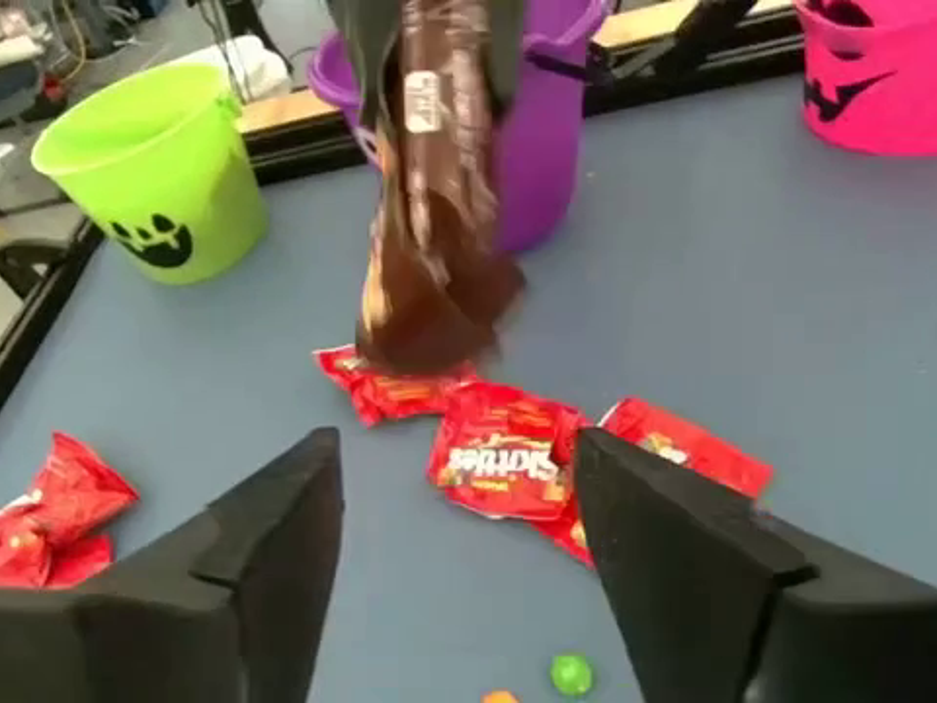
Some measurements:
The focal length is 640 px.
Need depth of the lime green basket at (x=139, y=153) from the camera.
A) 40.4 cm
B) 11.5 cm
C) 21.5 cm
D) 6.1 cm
A
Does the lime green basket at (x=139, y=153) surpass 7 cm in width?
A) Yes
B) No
A
